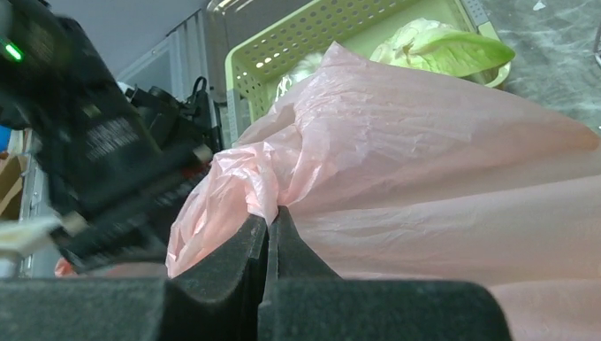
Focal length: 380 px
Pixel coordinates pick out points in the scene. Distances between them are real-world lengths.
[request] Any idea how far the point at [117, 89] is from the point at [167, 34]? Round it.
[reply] Around 0.62 m.
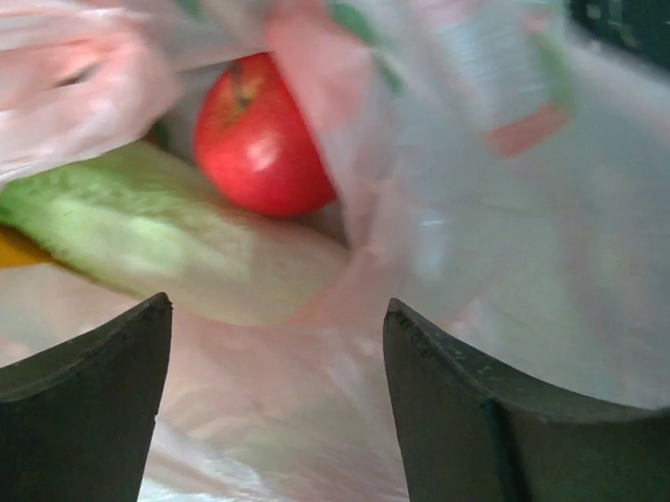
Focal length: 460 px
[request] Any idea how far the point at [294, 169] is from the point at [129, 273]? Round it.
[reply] Around 0.10 m.
